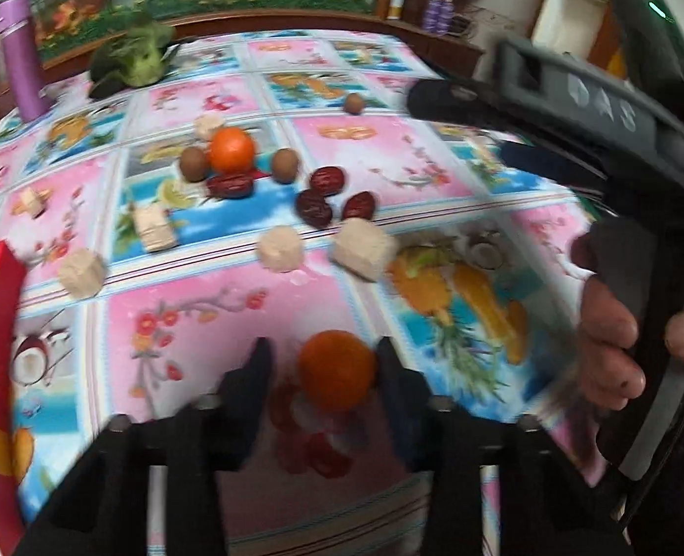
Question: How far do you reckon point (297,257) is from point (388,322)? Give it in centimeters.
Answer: about 5.6 centimeters

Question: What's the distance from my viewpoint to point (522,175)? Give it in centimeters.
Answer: about 27.6 centimeters

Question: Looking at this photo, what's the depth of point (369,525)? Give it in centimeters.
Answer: about 9.1 centimeters

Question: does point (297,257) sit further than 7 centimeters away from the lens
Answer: yes

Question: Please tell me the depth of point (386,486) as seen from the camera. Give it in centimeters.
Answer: about 10.2 centimeters

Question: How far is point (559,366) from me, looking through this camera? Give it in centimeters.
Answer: about 14.8 centimeters

